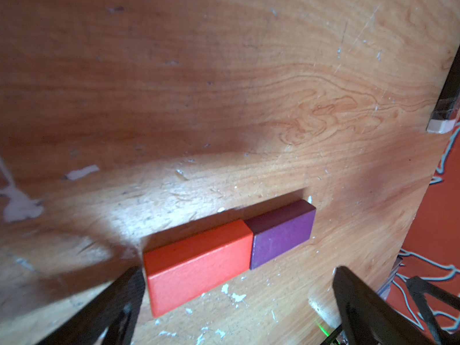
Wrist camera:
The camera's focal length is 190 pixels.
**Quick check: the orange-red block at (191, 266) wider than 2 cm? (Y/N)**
Y

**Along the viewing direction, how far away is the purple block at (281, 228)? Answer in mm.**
132 mm

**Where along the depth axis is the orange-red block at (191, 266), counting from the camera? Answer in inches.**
3.9 in

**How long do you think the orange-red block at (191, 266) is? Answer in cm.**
5.9 cm

